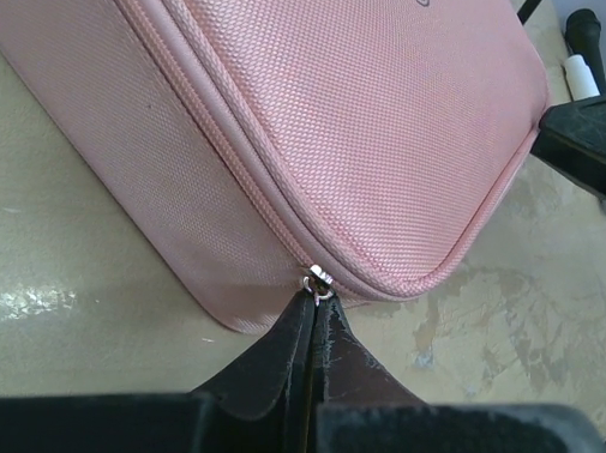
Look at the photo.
Q1. please estimate depth for the spot at column 41, row 150
A. 29.0cm B. 18.2cm
A1. B. 18.2cm

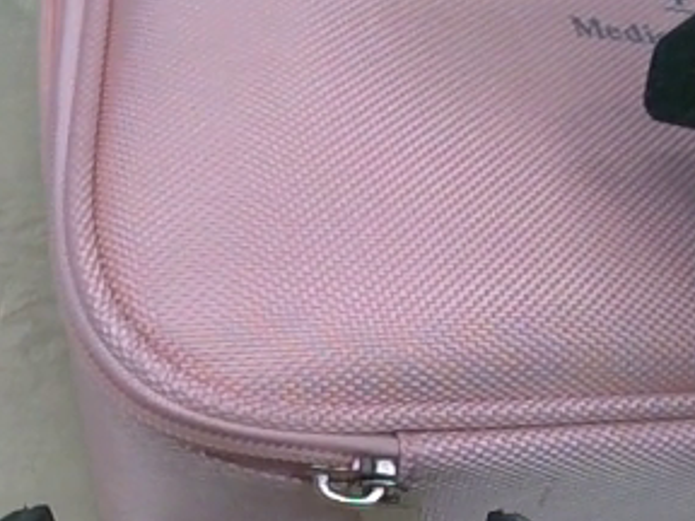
Q2. please estimate depth for the spot at column 594, row 329
A. 4.0cm B. 15.3cm C. 30.1cm D. 7.8cm
A2. B. 15.3cm

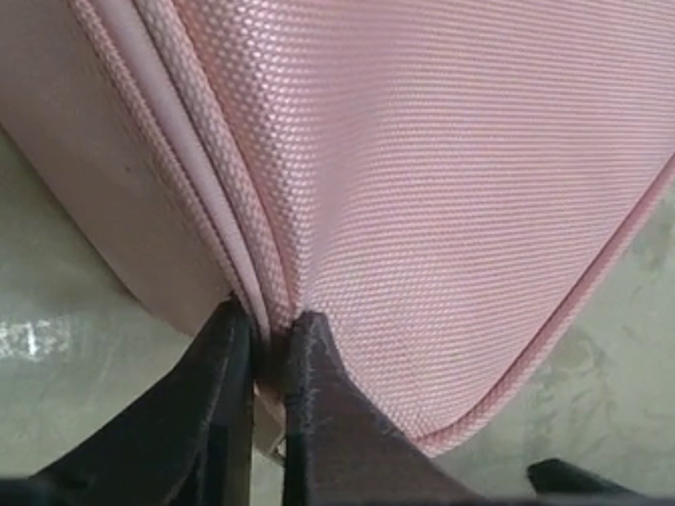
Q3. please estimate depth for the spot at column 202, row 488
A. 3.7cm B. 7.9cm
A3. B. 7.9cm

